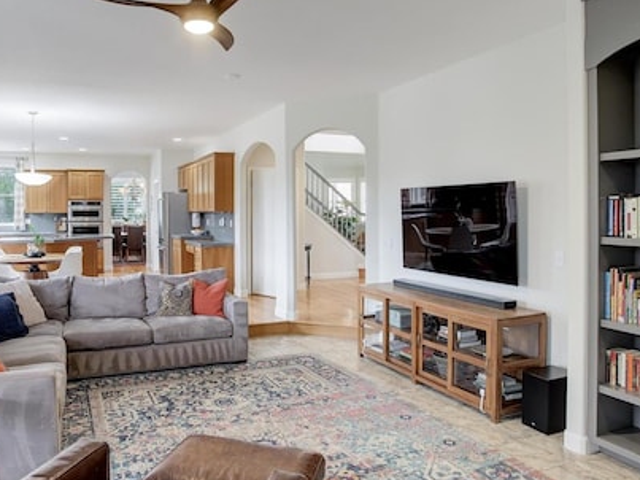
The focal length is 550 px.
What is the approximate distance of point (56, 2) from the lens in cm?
318

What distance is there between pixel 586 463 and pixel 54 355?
349 centimetres

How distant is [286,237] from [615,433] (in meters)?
3.96

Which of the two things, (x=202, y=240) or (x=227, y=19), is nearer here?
(x=227, y=19)

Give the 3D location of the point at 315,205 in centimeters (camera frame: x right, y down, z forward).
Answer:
(-12, -65, 1052)

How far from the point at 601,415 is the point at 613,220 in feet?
3.80

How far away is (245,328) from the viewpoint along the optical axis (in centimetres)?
512

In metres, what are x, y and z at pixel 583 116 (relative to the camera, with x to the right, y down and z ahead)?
(1.51, -0.72, 3.38)

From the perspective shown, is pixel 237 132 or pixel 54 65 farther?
pixel 237 132

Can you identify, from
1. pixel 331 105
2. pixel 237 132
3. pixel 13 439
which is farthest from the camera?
pixel 237 132

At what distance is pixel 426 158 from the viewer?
17.7 feet

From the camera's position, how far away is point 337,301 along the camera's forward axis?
7759mm

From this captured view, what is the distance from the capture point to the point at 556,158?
4.07m

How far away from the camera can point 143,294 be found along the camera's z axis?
5212 mm

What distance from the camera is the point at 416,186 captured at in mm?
5493

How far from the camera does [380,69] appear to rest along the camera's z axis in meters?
5.09

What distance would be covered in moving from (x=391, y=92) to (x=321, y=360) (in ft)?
9.42

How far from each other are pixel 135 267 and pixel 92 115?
18.5 ft

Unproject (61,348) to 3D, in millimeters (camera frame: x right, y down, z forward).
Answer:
(-1994, 838, 4013)

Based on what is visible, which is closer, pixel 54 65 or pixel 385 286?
pixel 54 65

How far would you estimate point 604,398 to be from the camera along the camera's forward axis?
3.46 m

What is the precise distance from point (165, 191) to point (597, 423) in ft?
29.4

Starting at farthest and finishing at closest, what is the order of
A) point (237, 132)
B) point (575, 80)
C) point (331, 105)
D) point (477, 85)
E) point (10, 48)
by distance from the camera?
point (237, 132) > point (331, 105) > point (477, 85) > point (10, 48) > point (575, 80)
